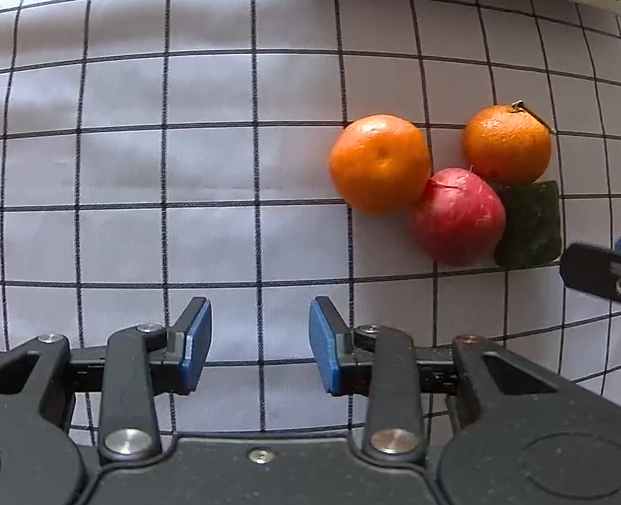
Q: How far does the camera sit from the spot at (440, 433)?
A: 213 mm
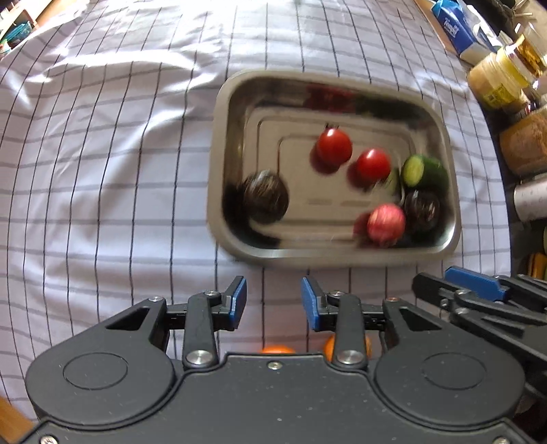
Q: How far does the camera sit from the spot at (198, 288)?
A: 214 mm
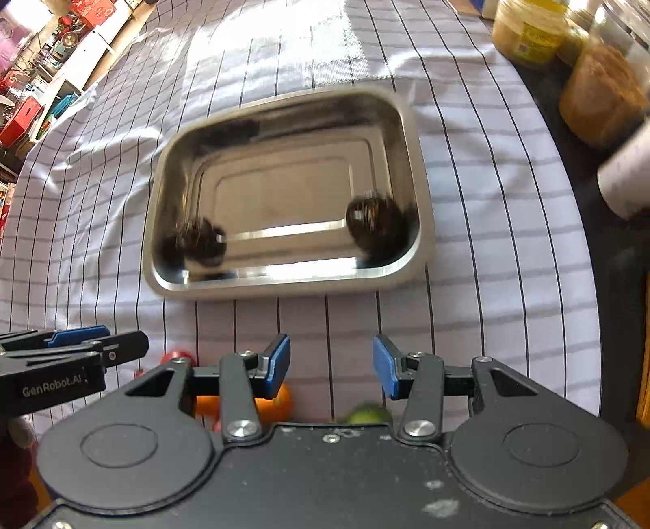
Q: How far does the camera sit from the spot at (224, 37)?
A: 344 mm
